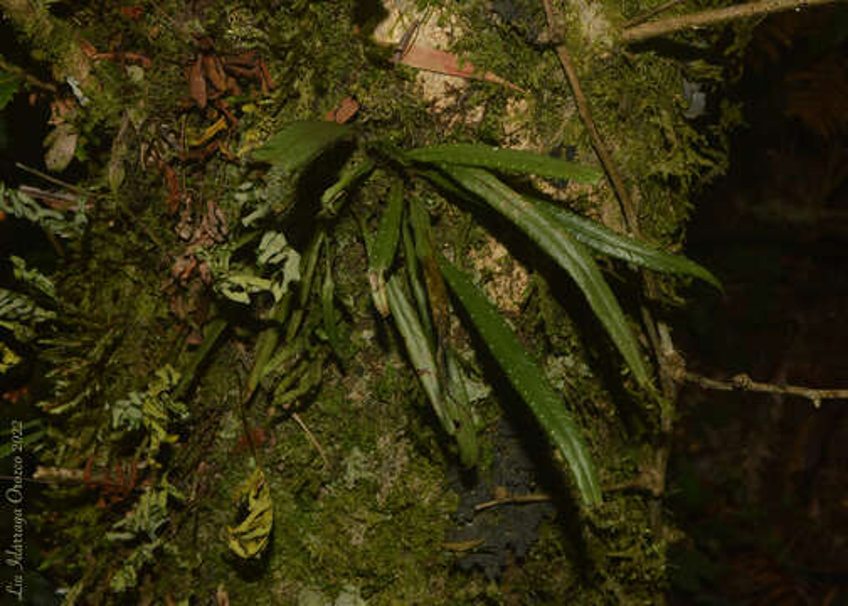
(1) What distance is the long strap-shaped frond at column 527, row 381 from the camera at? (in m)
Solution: Its depth is about 0.292 m.
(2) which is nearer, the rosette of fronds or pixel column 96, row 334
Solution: It's the rosette of fronds.
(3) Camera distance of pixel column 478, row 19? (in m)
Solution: Approximately 0.313 m.
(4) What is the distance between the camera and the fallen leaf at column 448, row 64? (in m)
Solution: Its depth is about 0.312 m.
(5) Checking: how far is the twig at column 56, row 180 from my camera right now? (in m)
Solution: That's 0.332 m.
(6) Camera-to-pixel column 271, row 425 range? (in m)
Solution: Its depth is about 0.325 m.
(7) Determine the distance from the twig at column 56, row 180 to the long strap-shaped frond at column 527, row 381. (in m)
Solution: The distance is about 0.271 m.
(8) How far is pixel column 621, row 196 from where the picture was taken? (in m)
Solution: Around 0.334 m.
